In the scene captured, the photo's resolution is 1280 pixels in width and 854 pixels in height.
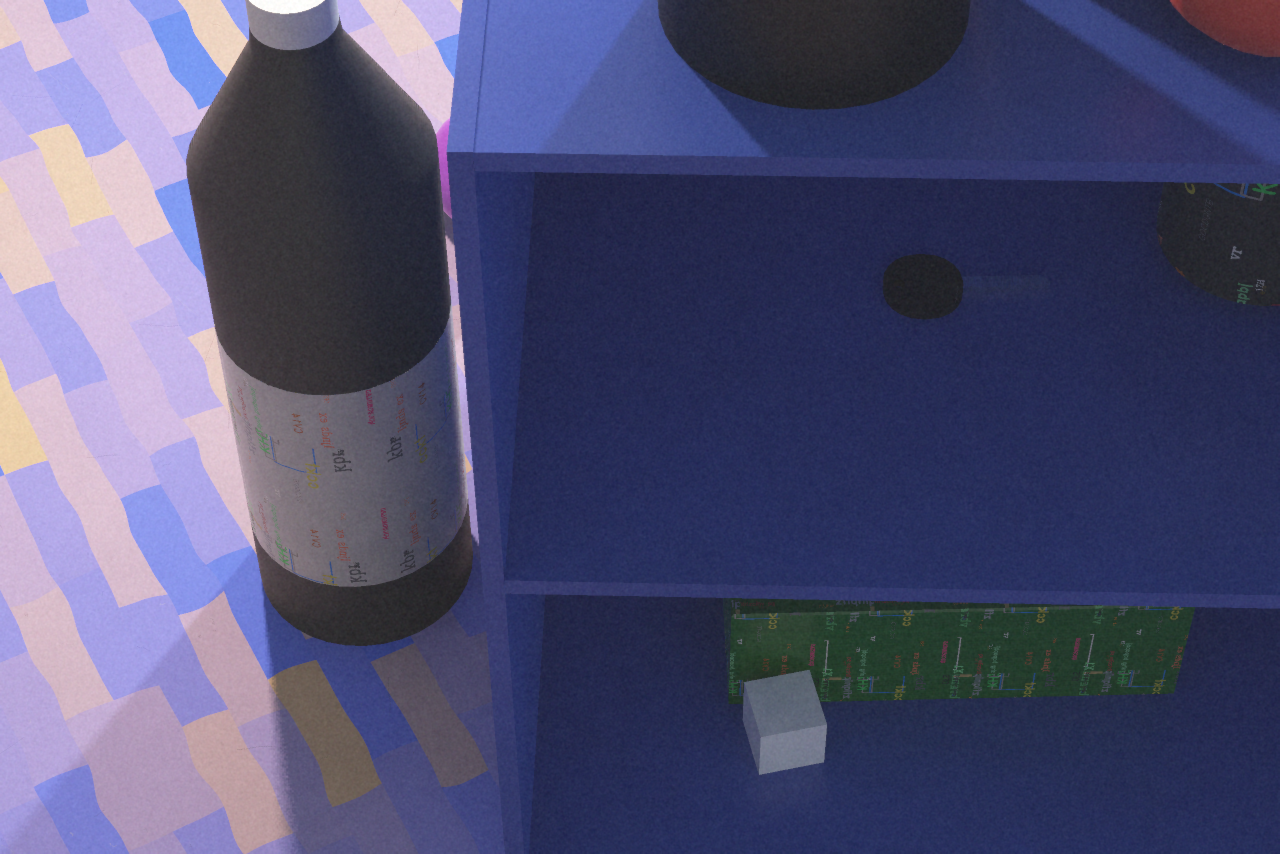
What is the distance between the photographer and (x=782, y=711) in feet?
3.452

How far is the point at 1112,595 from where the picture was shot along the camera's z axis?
2.899ft

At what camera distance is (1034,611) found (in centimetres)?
104.3

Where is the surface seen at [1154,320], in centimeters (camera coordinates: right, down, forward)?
(17.9, -3.7, 95.8)

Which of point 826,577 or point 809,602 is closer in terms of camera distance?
point 826,577

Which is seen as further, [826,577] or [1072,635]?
[1072,635]

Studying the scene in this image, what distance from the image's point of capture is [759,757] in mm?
1056

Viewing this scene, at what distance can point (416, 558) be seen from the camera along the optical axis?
108.3 cm

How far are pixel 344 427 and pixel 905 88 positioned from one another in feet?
1.071

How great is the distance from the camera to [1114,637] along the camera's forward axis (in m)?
1.057

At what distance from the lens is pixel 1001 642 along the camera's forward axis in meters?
1.057

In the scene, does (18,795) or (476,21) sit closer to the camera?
(476,21)

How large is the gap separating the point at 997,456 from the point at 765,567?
91mm

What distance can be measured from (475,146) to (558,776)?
38.5 cm

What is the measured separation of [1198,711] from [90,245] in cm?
53.9

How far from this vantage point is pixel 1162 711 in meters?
1.082

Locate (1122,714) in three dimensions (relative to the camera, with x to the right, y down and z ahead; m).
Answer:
(0.189, 0.113, 1.082)

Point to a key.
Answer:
(941, 285)
